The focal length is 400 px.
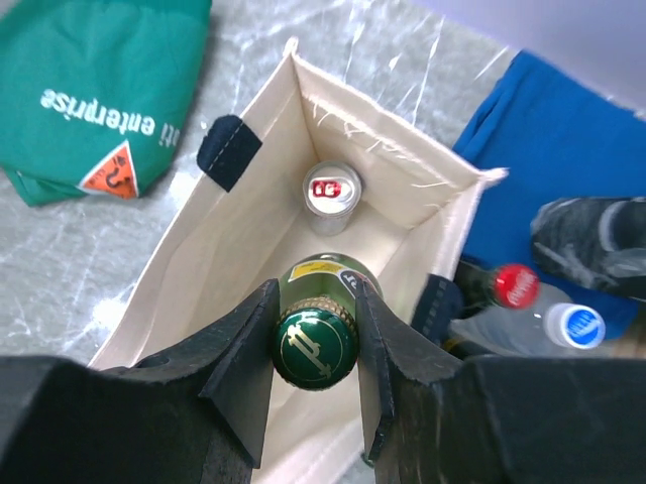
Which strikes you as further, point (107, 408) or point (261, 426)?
point (261, 426)

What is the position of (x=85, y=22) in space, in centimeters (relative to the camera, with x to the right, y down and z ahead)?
(-28.2, -24.9, 45.0)

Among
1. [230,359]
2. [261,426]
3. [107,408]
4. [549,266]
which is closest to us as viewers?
[107,408]

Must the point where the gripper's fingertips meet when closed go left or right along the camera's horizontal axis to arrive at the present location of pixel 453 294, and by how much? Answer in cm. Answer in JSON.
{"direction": "right", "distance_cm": 7.1}

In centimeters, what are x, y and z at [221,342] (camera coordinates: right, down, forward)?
(-2.4, 2.3, 8.7)

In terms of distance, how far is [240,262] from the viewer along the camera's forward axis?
0.408 m

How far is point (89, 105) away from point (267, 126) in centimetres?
30.3

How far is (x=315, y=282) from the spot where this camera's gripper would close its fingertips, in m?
0.004

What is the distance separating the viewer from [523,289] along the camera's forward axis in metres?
0.234

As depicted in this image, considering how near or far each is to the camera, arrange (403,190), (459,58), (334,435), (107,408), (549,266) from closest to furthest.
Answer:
(107,408)
(334,435)
(403,190)
(549,266)
(459,58)

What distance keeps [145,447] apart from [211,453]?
0.022 m

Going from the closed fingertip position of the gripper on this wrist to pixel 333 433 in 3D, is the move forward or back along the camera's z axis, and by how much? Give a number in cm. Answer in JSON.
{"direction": "forward", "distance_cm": 8.7}

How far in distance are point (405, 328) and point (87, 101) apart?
476 millimetres

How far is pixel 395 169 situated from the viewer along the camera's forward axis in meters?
0.287

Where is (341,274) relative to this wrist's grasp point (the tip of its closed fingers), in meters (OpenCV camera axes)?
(0.010, -0.005, 0.003)

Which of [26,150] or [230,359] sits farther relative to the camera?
[26,150]

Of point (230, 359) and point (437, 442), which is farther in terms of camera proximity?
point (230, 359)

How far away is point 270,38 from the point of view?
0.509 meters

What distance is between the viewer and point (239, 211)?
0.301 meters

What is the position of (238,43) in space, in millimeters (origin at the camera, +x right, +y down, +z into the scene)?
(-118, -252, 506)

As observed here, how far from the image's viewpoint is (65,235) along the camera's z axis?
471 mm

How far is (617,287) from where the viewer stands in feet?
1.103

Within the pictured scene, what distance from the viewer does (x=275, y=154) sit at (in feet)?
0.934

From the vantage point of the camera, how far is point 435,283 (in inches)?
8.59

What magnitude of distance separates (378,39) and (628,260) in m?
0.390

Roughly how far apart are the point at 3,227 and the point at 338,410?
0.468 meters

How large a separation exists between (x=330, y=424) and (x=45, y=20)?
53.7cm
